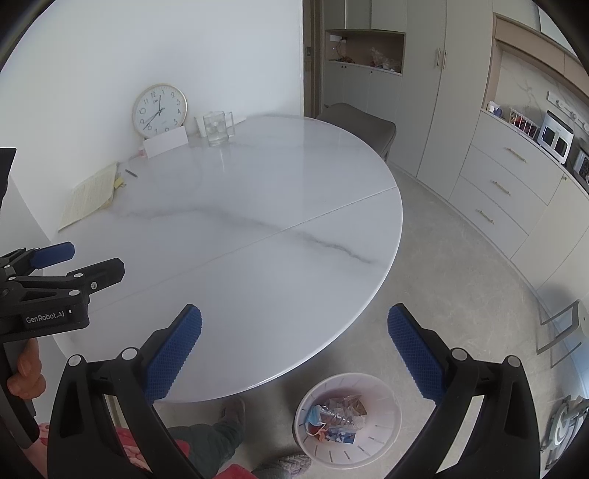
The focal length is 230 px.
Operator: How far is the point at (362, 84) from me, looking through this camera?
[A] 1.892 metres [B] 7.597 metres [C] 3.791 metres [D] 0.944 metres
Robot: A
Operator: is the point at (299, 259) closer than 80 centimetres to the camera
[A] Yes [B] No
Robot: A
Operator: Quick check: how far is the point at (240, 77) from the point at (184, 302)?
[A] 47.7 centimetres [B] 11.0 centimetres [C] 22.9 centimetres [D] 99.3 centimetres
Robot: D
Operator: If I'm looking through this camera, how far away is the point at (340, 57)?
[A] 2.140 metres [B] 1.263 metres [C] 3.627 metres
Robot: A
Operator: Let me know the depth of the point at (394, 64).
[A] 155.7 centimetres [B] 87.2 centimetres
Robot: A
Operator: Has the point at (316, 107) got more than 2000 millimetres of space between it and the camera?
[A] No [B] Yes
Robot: B
